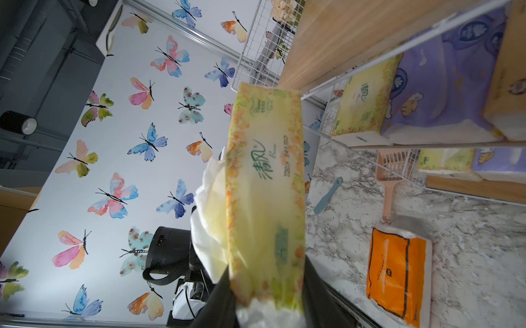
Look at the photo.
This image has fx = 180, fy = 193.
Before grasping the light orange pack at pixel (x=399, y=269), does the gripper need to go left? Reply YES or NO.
NO
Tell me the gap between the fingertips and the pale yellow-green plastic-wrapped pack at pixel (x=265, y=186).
4.3 cm, roughly.
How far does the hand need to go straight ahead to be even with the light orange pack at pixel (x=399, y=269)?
17.8 cm ahead.
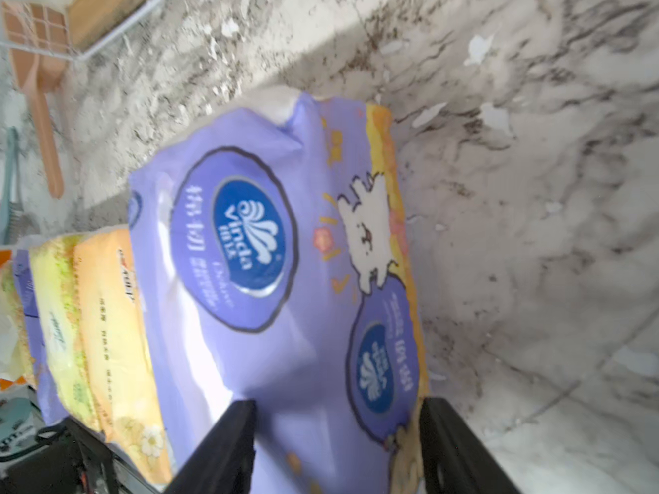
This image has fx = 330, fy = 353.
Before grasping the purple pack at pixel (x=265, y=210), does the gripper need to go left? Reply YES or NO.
YES
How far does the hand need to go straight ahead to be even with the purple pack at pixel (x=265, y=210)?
1.1 cm ahead.
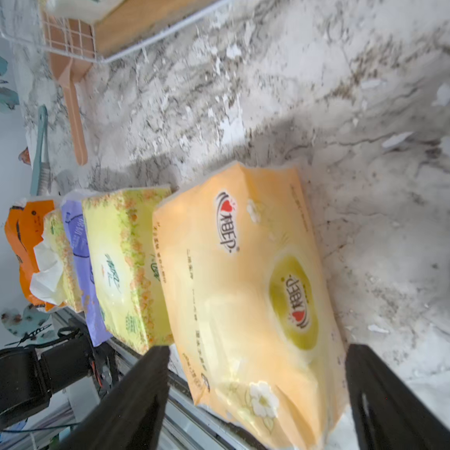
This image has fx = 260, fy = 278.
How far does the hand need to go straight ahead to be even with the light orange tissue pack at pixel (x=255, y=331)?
1.6 cm ahead.
